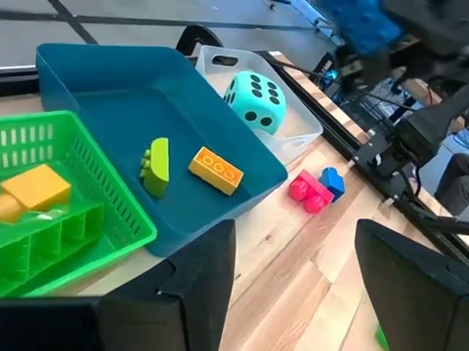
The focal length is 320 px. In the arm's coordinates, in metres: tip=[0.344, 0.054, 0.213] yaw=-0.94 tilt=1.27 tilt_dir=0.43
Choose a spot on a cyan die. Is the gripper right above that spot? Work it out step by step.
Cyan die: pixel (254, 99)
Going straight down, the gripper lands: below the image
Offset right in the image ≈ 0.033 m
Offset up in the image ≈ 0.338 m
Image right, in the arm's axes = (cos(yaw), sin(yaw)) = (cos(-0.94), sin(-0.94)) = (0.590, -0.808)
Image up, in the arm's axes = (-sin(yaw), cos(yaw)) = (0.808, 0.590)
Move = offset right × image right + offset up × image up = 0.033 × (0.590, -0.808) + 0.338 × (0.808, 0.590) = (0.293, 0.173) m
New position = tip + move = (0.344, 0.054) + (0.293, 0.173) = (0.637, 0.227) m
Length of the move = √(0.293² + 0.173²) = 0.340 m
Lined up (within 0.02 m)? 0.340 ≥ 0.02, so no
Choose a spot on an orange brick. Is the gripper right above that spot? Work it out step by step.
Orange brick: pixel (217, 167)
Going straight down, the gripper lands: below the image
Offset right in the image ≈ 0.019 m
Offset up in the image ≈ 0.248 m
Image right, in the arm's axes = (cos(yaw), sin(yaw)) = (cos(-0.94), sin(-0.94)) = (0.590, -0.808)
Image up, in the arm's axes = (-sin(yaw), cos(yaw)) = (0.808, 0.590)
Move = offset right × image right + offset up × image up = 0.019 × (0.590, -0.808) + 0.248 × (0.808, 0.590) = (0.212, 0.131) m
New position = tip + move = (0.344, 0.054) + (0.212, 0.131) = (0.556, 0.185) m
Length of the move = √(0.212² + 0.131²) = 0.249 m
Lined up (within 0.02 m)? 0.249 ≥ 0.02, so no
